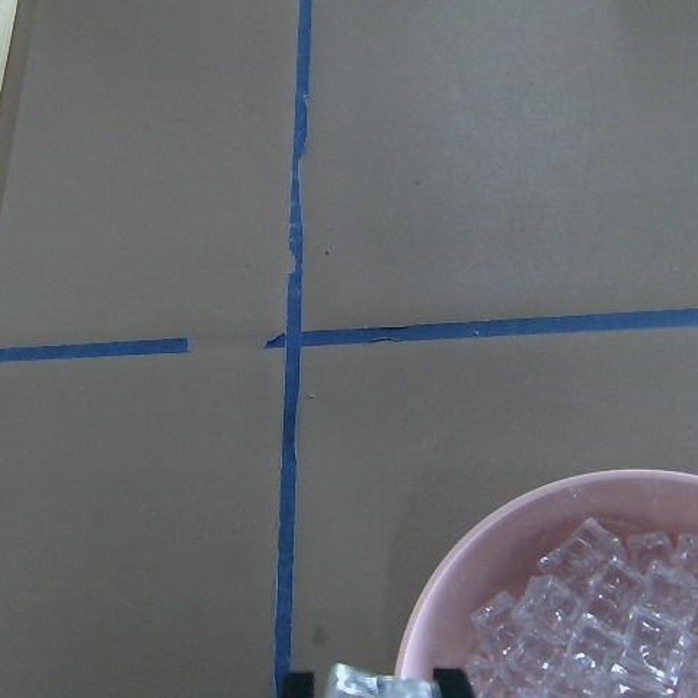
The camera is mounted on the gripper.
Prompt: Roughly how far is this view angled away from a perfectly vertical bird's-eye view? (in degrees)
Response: Approximately 19 degrees.

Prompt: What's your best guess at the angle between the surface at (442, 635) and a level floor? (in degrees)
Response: Approximately 74 degrees.

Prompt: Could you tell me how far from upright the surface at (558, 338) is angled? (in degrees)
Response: Approximately 90 degrees.

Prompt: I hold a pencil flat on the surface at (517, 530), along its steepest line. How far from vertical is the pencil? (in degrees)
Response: Approximately 18 degrees.

